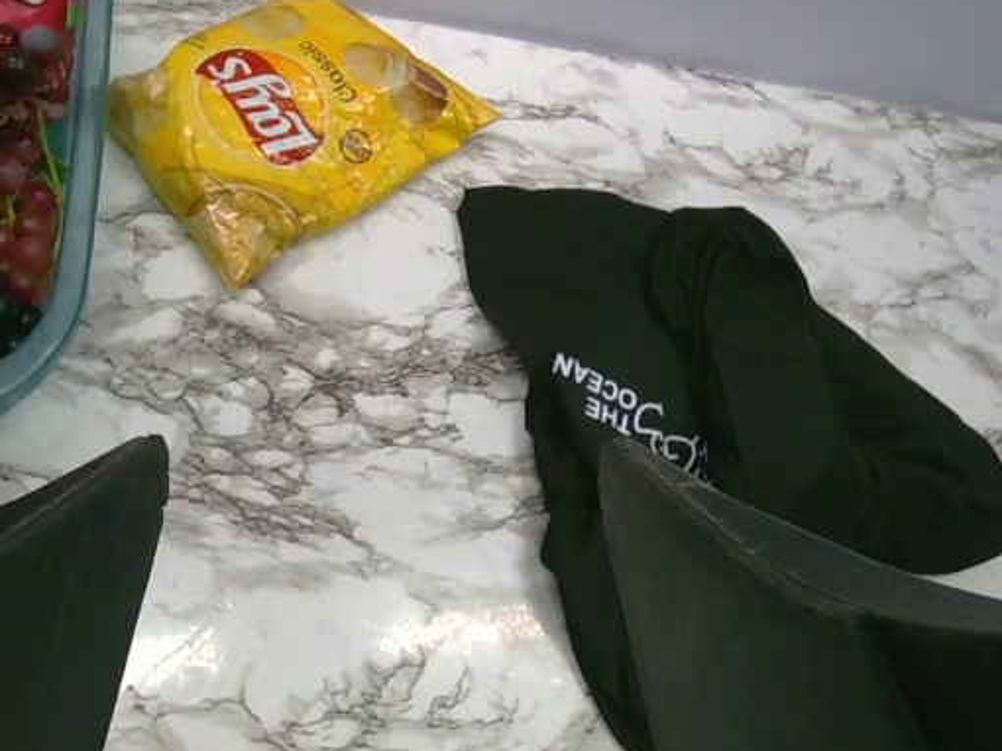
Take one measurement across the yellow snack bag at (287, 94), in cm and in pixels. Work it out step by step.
True span ≈ 15.4 cm
Edge pixels: (239, 16), (359, 210)
Apparent span = √((359 - 239)² + (210 - 16)²) = 228 px
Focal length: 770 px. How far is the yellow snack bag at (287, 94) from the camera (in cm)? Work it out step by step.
Distance = focal length · true span / apparent span = 770 · 15.4 / 228 = 52.0 cm
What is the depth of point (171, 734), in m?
0.360
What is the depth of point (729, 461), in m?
0.441
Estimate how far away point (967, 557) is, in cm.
49.8
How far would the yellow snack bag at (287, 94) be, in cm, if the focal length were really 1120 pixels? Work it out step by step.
Distance = focal length · true span / apparent span = 1120 · 15.4 / 228 = 75.6 cm
